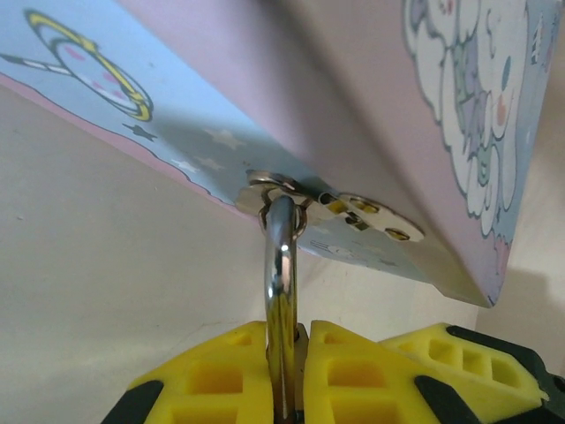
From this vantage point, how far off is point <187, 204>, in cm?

10.6 centimetres

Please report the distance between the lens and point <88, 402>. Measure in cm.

9.1 centimetres

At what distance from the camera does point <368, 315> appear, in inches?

8.6 inches

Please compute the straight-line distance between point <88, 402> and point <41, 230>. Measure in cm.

4.8 centimetres

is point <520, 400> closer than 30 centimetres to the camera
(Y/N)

Y

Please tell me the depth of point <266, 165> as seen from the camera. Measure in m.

0.066 metres

